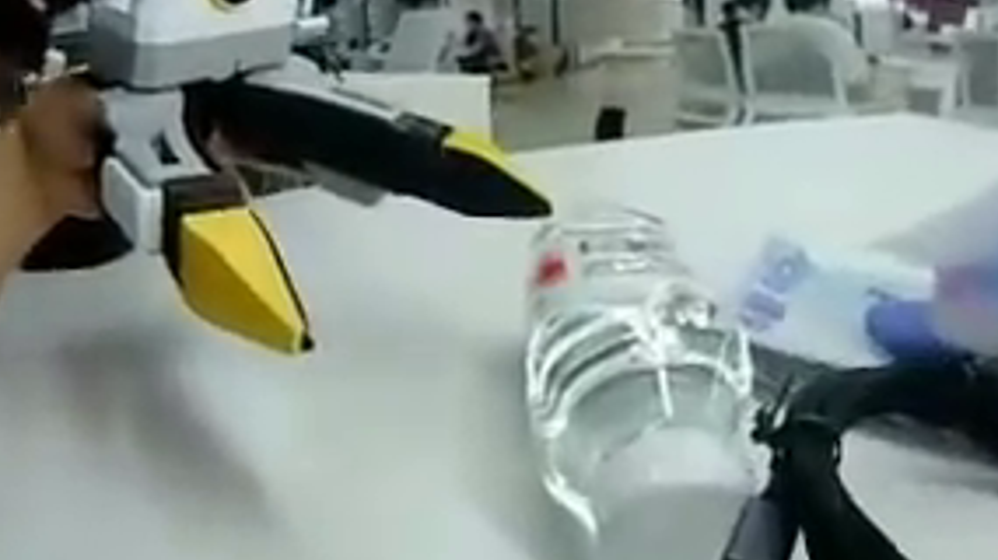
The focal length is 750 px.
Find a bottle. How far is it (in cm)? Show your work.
Pixel: (639, 369)
Opposite edges: (535, 420), (752, 405)
Span in pixels = √((752 − 535)² + (420 − 405)²) = 218 px
Physical span ≈ 4.9 cm
Depth = focal length × physical span ÷ span in pixels = 750 × 4.9 ÷ 218 = 16.9 cm
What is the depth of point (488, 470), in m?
0.212
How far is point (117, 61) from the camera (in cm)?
22.2
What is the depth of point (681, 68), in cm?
373.3
